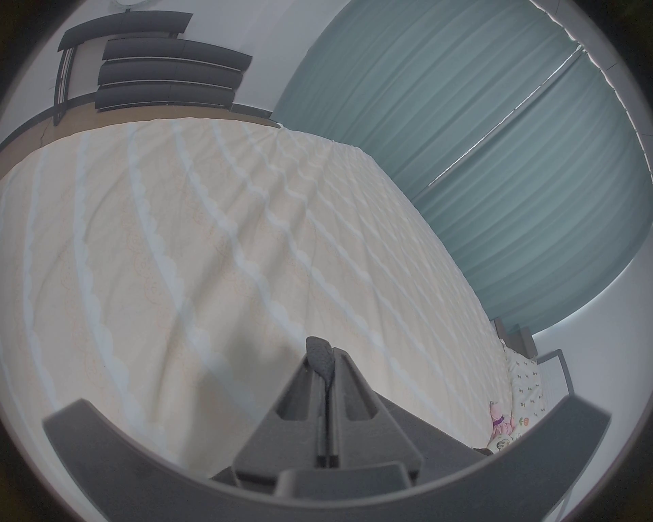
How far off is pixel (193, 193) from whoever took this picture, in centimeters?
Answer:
18.1
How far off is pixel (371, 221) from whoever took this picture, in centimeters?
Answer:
42.5
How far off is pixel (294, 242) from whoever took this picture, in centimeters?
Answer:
23.7
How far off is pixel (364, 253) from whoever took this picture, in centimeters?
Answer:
32.3
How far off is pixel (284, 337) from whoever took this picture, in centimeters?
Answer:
16.1
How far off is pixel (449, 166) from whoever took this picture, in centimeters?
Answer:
97.3
